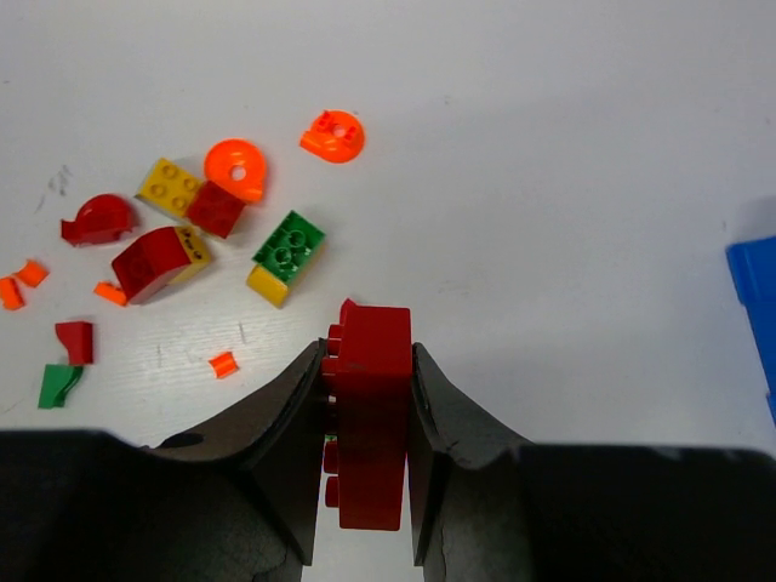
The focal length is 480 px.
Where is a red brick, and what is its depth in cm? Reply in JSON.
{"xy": [367, 424], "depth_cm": 12.5}
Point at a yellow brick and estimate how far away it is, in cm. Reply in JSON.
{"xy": [170, 186], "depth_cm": 34.1}
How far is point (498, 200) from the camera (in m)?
0.41
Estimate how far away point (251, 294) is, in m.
0.38
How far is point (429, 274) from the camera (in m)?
0.39
